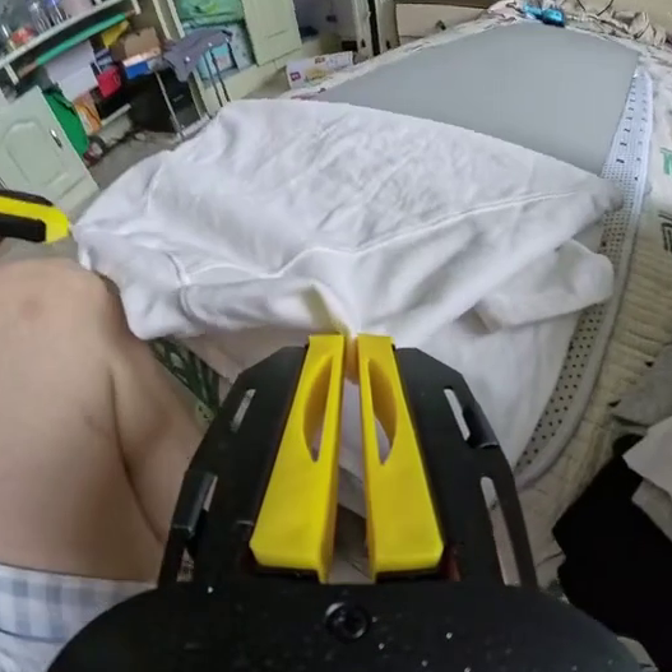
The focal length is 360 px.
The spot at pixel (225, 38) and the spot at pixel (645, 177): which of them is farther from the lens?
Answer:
The spot at pixel (225, 38).
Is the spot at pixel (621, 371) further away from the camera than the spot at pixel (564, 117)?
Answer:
No.
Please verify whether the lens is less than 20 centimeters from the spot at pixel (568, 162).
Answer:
No.
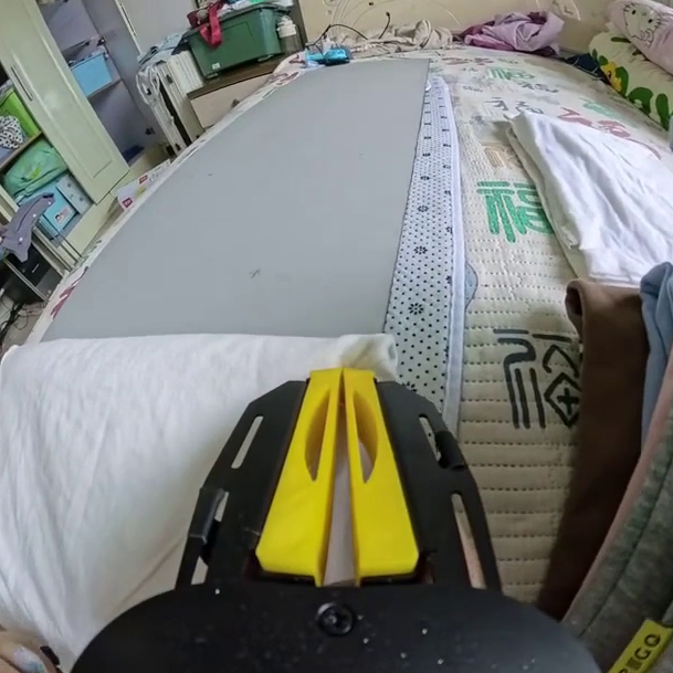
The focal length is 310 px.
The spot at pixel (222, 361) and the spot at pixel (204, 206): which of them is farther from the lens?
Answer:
The spot at pixel (204, 206).
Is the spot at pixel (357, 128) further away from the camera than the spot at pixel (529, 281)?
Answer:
Yes.
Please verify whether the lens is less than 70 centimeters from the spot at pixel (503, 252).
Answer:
Yes.
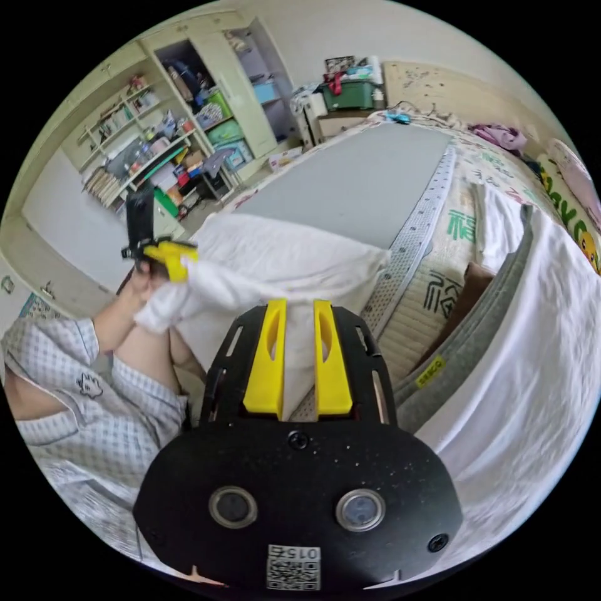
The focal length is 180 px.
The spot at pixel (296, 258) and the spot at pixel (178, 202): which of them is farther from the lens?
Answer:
The spot at pixel (178, 202).
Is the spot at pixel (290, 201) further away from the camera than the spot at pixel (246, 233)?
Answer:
Yes.
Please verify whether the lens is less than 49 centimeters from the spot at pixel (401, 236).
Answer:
Yes.
